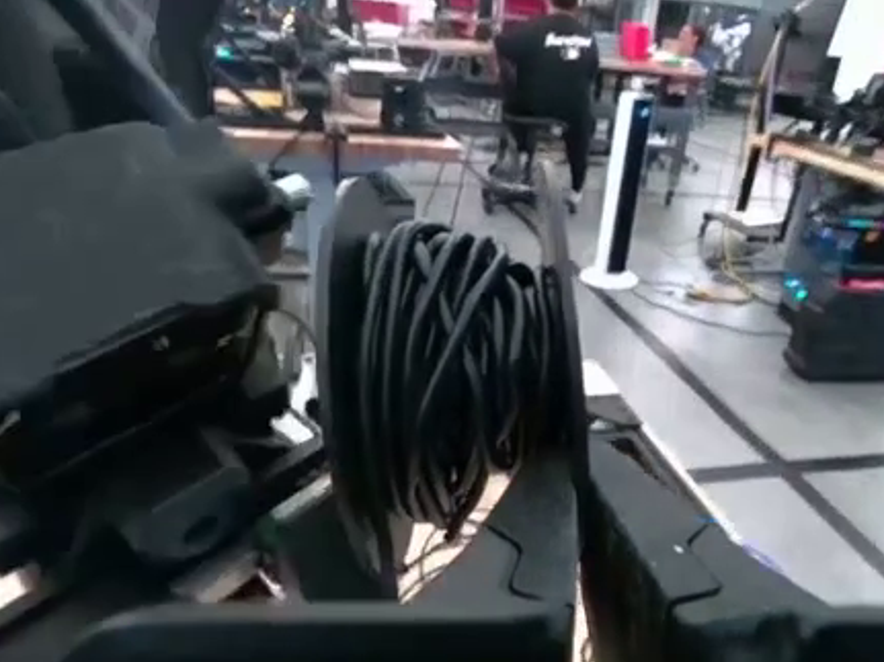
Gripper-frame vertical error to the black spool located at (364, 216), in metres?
up: 0.038 m
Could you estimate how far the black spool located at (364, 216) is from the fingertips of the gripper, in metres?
roughly 0.059 m
